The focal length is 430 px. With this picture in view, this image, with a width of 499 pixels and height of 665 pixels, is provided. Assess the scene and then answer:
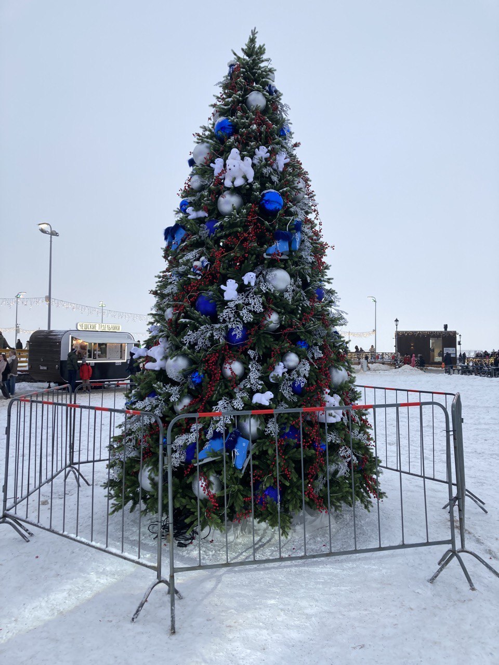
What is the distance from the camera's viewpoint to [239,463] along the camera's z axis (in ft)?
12.7

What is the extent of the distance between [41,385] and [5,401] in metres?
5.74

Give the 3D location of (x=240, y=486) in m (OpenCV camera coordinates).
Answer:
(-0.08, 1.39, 3.88)

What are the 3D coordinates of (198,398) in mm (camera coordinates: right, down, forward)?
(-491, 643, 4176)

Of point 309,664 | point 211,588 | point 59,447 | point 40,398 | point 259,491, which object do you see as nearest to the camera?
point 309,664

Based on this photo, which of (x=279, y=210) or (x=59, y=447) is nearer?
(x=279, y=210)

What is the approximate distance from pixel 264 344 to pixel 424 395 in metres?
14.4

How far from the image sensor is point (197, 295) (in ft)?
14.5

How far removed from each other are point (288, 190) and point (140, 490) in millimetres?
3263

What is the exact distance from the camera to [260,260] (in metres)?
4.41

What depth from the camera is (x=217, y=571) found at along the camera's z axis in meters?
3.68

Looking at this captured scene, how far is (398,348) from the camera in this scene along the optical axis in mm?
40094

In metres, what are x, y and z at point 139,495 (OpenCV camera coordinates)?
(-1.10, 1.62, 4.29)

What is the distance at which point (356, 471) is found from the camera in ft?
14.3

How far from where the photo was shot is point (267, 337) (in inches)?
166

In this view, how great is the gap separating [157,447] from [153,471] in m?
0.24

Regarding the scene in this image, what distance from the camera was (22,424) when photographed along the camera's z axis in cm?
1103

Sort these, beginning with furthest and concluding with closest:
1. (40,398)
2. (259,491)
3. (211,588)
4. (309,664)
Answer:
(40,398) → (259,491) → (211,588) → (309,664)

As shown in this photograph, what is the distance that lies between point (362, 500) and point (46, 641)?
2.94 meters

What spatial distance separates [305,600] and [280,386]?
177 cm

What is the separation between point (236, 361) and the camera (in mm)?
4133

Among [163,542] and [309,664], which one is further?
[163,542]

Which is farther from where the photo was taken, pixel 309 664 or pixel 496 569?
pixel 496 569
